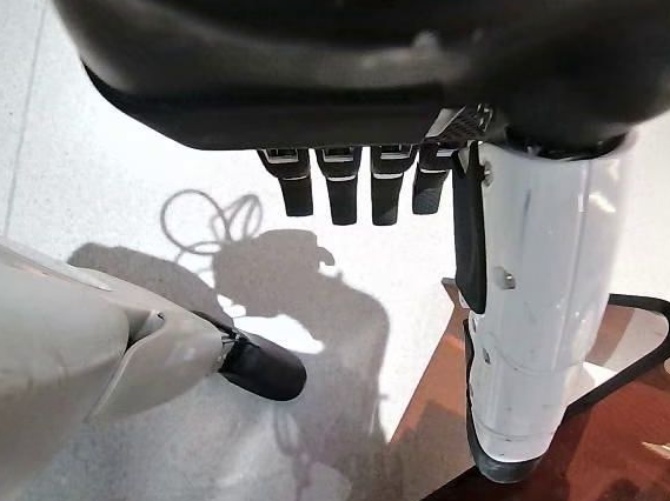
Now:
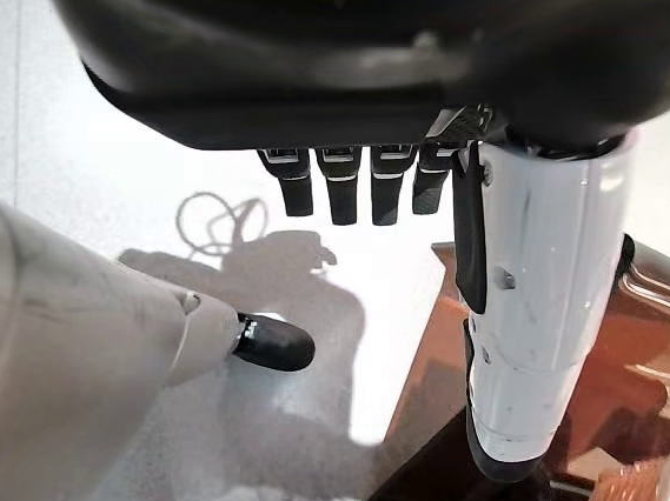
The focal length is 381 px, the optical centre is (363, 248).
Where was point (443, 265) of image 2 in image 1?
[451, 301]
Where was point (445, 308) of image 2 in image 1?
[449, 348]
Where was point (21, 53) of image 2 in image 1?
[44, 29]
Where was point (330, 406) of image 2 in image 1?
[315, 441]
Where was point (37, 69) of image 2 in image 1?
[57, 47]
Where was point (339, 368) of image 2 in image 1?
[330, 401]
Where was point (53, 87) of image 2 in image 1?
[71, 67]
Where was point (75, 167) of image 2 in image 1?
[81, 153]
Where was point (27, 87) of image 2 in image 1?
[44, 64]
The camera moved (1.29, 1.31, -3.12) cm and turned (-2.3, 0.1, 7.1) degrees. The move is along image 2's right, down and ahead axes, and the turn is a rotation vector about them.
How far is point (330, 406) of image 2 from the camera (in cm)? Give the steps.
In image 1: (315, 441)
Lens distortion: small
With the camera's turn undone = (315, 441) rotated by (2.3, -0.1, -7.1) degrees = (338, 427)
Disparity in y = 427 - 406 = 21 px
Pixels from centre = 427 - 248 = 179 px
Depth = (focal length * move down - pixels from centre * move ahead) / disparity = (381 * 1.31 - 179 * (-3.12)) / 21 = (499.11 - (-558.48)) / 21 = 1057.59 / 21 = 50.4 cm
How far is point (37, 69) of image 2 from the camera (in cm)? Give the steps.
In image 1: (57, 47)
Lens distortion: small
With the camera's turn undone = (57, 47) rotated by (2.3, -0.1, -7.1) degrees = (26, 67)
Disparity in x = 26 - 37 = -11 px
Pixels from centre = 26 - 363 = -337 px
Depth = (focal length * move right - pixels from centre * move ahead) / disparity = (381 * 1.29 - (-337) * (-3.12)) / (-11) = (491.49 - 1051.44) / (-11) = -559.95 / (-11) = 50.9 cm
